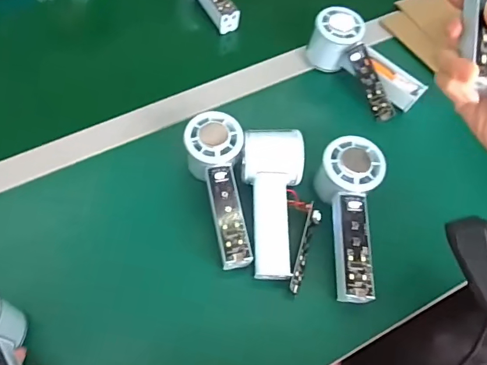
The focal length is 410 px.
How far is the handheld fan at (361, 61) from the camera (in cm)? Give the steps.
Endpoints: (314, 20), (406, 112)
Actual span: about 15.8 cm
Span in the image = sqrt((406 - 314)^2 + (112 - 20)^2) = 130 px
Distance = focal length * actual span / span in the image = 410 * 15.8 / 130 = 49.8 cm
